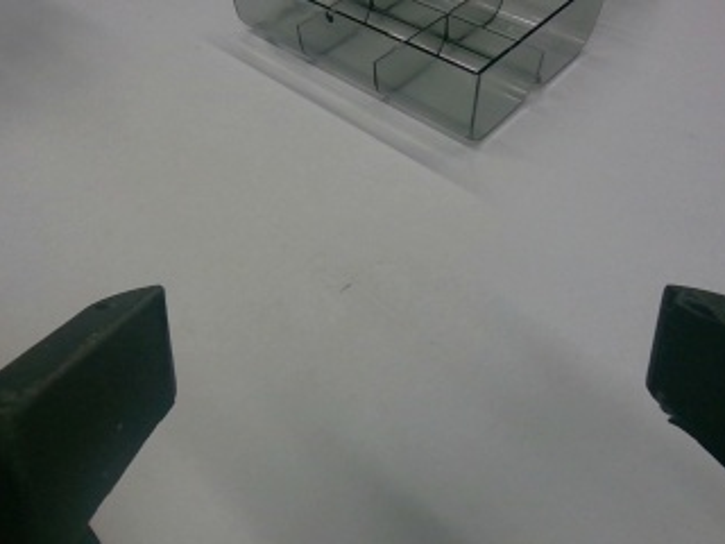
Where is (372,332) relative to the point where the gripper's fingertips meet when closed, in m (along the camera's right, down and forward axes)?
(-0.006, 0.015, 0.079)

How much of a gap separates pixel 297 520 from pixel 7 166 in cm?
24.2

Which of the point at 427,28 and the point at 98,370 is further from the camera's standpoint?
the point at 427,28

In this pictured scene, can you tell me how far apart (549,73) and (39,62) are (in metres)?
0.318

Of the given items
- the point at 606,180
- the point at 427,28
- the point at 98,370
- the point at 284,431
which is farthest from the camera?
the point at 427,28

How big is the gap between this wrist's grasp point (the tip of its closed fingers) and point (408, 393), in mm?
74

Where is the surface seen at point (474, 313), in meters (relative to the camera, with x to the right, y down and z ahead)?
(0.044, 0.016, 0.193)

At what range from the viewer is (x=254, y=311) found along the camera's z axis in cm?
20.0

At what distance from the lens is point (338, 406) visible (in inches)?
6.90

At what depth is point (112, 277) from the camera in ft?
0.706

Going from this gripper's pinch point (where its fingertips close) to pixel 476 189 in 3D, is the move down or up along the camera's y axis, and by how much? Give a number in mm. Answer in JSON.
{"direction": "up", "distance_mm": 47}

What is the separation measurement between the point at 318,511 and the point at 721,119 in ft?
0.873

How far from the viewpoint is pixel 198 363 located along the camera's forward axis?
18.9 centimetres

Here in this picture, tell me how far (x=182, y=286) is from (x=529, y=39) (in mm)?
190

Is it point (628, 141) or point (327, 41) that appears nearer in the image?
point (628, 141)

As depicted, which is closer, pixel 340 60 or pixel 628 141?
pixel 628 141

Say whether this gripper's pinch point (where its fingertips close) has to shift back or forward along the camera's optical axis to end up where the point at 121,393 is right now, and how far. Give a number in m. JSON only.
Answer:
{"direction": "back", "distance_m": 0.038}

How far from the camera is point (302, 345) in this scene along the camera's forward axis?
7.49 inches

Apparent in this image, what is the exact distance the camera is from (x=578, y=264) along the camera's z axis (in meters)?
0.203

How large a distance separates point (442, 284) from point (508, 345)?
3.6cm

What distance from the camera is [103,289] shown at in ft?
0.695

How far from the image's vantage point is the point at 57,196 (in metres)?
0.247

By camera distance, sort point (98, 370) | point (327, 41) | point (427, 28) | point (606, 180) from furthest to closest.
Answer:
point (427, 28)
point (327, 41)
point (606, 180)
point (98, 370)

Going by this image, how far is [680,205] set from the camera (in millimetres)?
218

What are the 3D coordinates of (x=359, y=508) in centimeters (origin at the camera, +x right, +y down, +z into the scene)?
(-0.1, 7.6, 15.6)

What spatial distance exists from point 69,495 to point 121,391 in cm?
1.6

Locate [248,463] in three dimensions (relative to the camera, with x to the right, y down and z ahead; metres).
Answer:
(-0.039, 0.065, 0.166)
